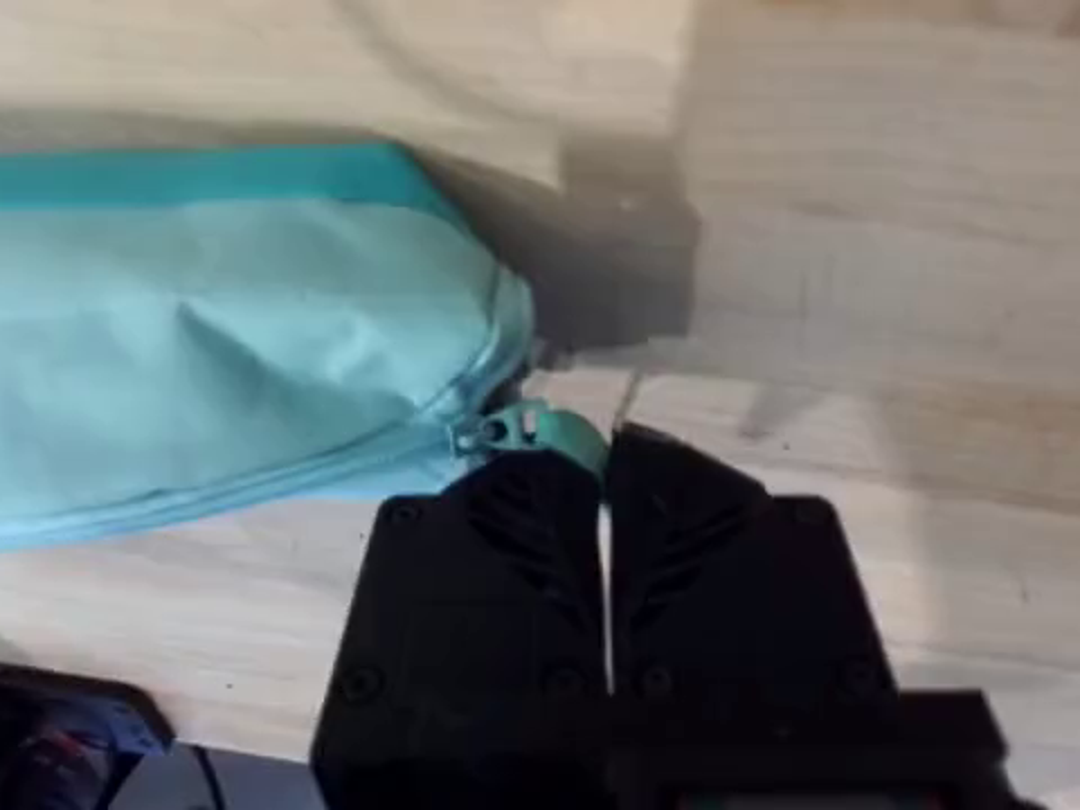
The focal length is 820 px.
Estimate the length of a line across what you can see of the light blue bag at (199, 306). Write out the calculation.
Physical span ~ 8.1 cm
Edges: (194, 154), (206, 514)
Span in pixels = sqrt((206 - 194)**2 + (514 - 154)**2) = 360 px
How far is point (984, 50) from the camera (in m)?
0.161
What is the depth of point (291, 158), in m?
0.188
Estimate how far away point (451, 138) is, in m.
0.189
